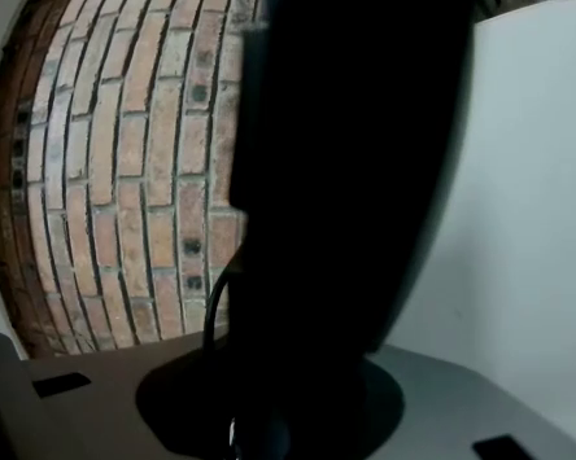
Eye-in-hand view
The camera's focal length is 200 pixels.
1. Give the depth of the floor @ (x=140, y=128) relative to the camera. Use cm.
28.0 cm
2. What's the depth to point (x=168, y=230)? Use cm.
33.5 cm
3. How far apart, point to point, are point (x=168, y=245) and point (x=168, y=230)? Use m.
0.031 m
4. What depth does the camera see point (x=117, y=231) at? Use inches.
11.8 in
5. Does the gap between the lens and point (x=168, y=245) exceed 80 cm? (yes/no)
no
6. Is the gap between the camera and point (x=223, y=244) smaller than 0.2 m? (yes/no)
no
